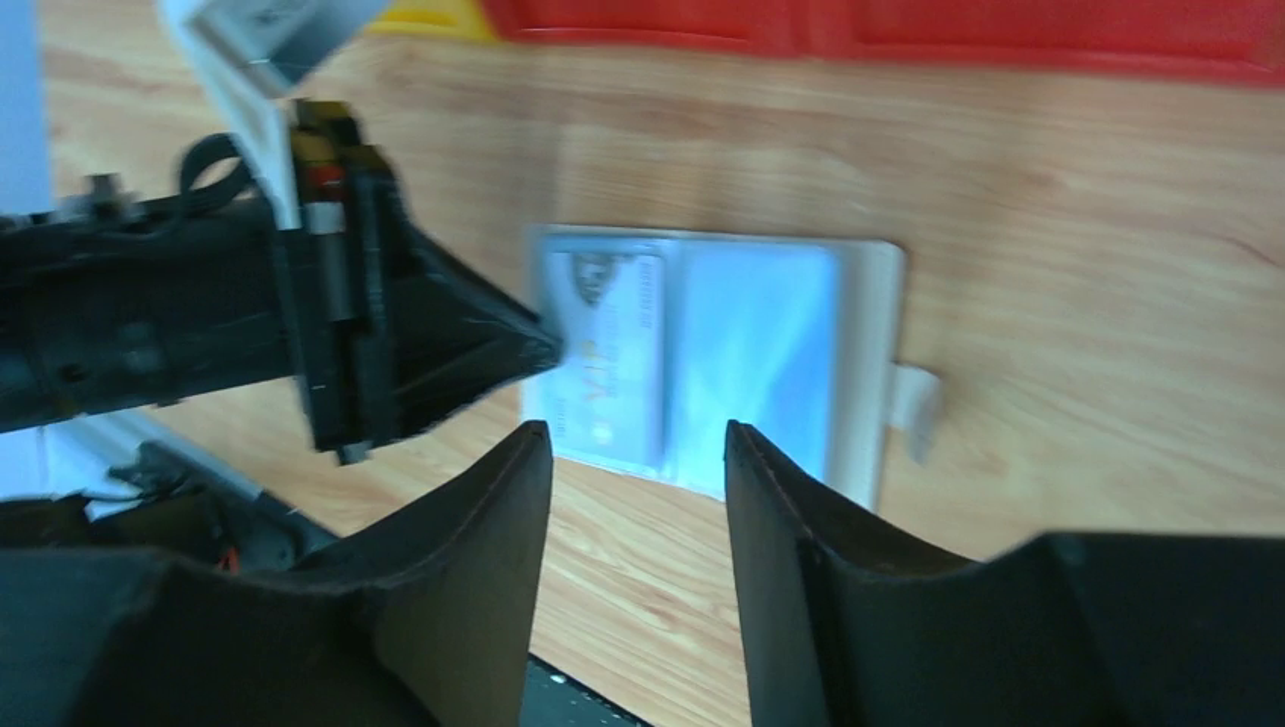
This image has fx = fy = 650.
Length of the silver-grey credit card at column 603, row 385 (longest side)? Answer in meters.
0.087 meters
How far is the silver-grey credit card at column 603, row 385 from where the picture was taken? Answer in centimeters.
27.7 centimeters
